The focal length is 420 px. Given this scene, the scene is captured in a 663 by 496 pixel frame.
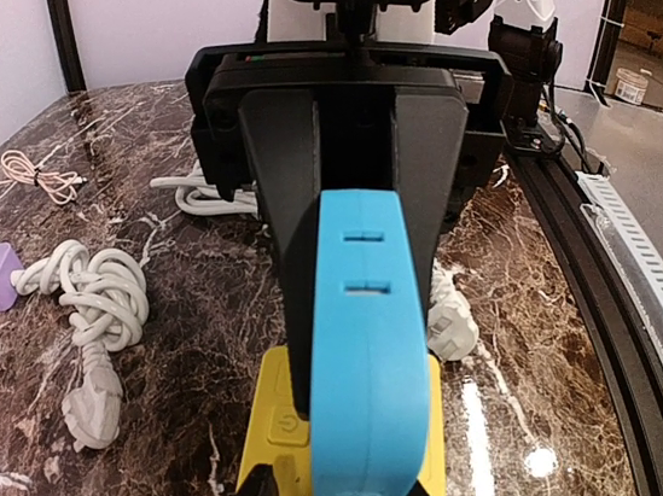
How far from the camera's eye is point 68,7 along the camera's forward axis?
1.945 feet

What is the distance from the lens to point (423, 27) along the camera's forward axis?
11.8cm

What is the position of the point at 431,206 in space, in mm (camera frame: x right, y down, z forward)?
(23, -9, 93)

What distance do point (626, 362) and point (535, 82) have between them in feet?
1.15

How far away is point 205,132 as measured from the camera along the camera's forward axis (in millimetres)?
124

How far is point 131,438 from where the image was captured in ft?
0.63

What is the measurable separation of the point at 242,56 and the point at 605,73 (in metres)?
0.79

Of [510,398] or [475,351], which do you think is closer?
[510,398]

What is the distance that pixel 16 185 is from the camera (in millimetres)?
387

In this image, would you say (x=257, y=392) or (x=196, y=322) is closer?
(x=257, y=392)

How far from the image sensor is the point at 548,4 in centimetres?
35.4

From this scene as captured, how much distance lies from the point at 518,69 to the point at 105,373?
498 mm

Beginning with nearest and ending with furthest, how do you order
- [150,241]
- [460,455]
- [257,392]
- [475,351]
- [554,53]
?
[257,392] → [460,455] → [475,351] → [150,241] → [554,53]

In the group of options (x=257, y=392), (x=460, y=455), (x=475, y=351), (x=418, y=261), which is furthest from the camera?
(x=475, y=351)

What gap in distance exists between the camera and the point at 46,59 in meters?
0.60

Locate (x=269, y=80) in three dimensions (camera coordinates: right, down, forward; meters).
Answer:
(-0.016, -0.045, 0.105)

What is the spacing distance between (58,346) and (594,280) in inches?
15.84

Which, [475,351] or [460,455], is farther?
[475,351]

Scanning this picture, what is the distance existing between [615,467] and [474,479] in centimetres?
9.1

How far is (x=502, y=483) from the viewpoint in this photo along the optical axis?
17.7 cm

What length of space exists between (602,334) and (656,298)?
0.266ft

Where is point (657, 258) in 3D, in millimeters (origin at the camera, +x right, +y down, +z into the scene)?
(305, 8, 304)

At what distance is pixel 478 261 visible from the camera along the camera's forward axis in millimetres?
303
